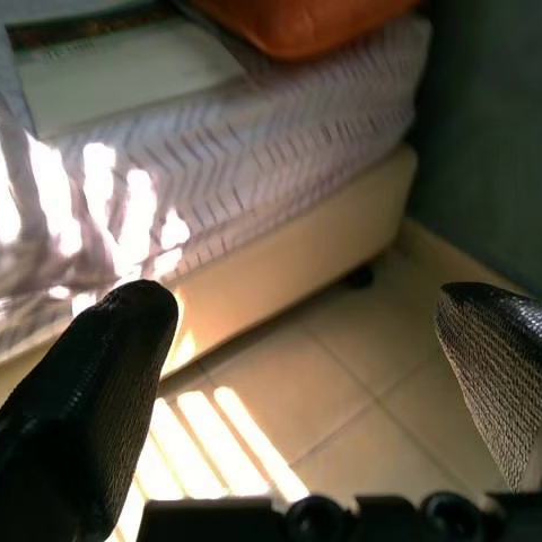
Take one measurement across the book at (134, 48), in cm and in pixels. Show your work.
Real size ~ 20.2 cm
Endpoints: (21, 83), (201, 28)
Apparent size = sqrt((201 - 21)**2 + (83 - 28)**2) = 188 px
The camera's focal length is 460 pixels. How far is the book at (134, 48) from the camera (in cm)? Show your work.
Distance = focal length * real size / apparent size = 460 * 20.2 / 188 = 49.4 cm
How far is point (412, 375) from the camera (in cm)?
78.7
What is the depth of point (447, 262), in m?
0.870
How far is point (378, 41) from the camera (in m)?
0.533
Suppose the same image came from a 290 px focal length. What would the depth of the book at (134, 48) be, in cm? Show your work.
Distance = focal length * real size / apparent size = 290 * 20.2 / 188 = 31.2 cm
